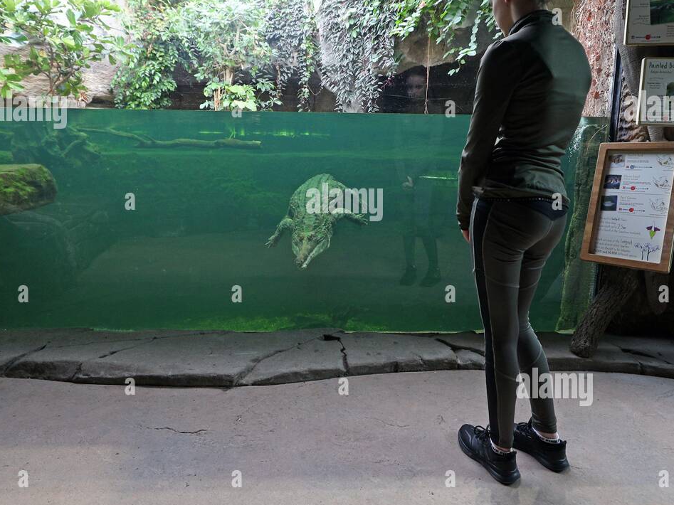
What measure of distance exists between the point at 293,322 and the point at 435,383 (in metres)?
1.63

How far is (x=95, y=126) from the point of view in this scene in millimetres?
3853

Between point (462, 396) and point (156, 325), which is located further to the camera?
point (156, 325)

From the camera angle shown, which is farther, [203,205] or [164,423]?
[203,205]

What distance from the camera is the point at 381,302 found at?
12.4 feet

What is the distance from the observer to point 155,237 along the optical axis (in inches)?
154

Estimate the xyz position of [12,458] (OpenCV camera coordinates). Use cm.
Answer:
(-128, 81, 184)

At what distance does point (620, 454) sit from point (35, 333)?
3630mm

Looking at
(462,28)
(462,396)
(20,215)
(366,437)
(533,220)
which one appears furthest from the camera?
(462,28)

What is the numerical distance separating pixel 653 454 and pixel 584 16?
131 inches

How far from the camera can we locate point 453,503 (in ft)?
5.05

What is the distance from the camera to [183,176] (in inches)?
160

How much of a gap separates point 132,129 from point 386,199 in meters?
2.35

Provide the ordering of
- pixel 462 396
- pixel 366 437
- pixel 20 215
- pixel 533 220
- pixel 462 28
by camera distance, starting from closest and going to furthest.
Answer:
pixel 533 220, pixel 366 437, pixel 462 396, pixel 20 215, pixel 462 28

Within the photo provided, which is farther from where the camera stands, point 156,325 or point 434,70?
point 434,70

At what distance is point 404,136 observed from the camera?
3.71 meters

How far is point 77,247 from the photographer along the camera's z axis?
377 cm

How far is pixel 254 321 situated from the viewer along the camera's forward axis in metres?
4.04

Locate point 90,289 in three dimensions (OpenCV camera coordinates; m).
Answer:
(-2.05, 0.30, 3.81)

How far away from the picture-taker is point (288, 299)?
3.89 m

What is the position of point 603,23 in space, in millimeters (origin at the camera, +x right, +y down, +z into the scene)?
(1995, -1710, 3268)

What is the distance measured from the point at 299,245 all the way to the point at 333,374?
4.40 feet

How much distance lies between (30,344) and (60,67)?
324 centimetres
